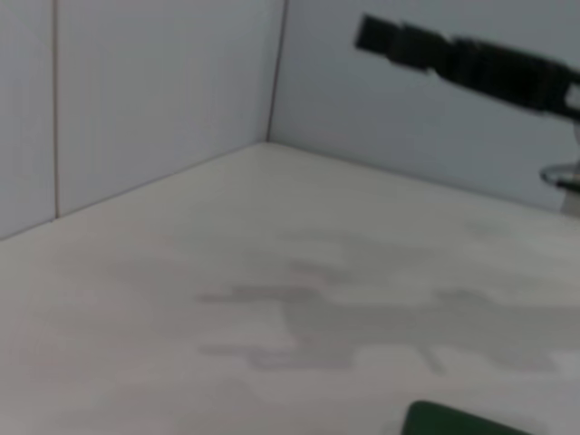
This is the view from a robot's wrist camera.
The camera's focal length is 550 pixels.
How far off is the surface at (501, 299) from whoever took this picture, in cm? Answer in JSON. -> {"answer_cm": 48.3}
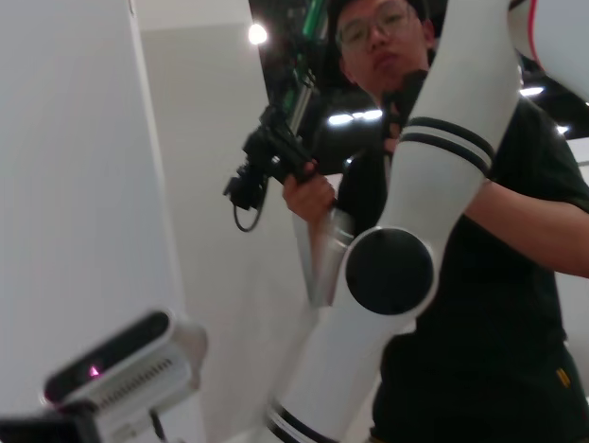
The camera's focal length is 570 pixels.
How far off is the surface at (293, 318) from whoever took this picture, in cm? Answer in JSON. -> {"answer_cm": 134.4}
